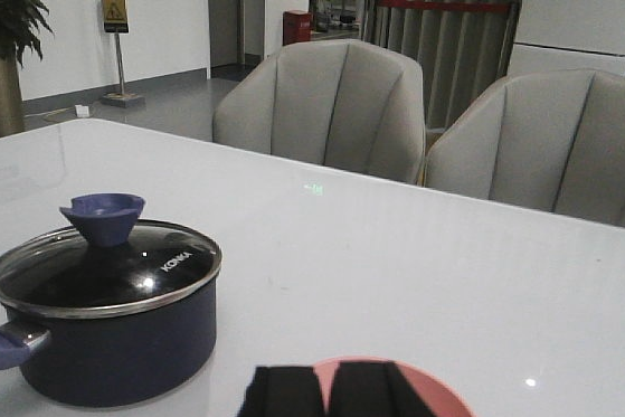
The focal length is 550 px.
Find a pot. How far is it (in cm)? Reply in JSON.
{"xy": [106, 296], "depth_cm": 38.1}
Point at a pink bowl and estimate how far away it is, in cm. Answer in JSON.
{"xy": [444, 403], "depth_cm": 38.4}
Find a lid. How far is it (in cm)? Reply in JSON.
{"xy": [64, 276], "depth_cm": 39.6}
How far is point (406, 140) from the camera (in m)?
1.095
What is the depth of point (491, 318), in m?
0.569
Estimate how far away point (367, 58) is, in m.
1.206
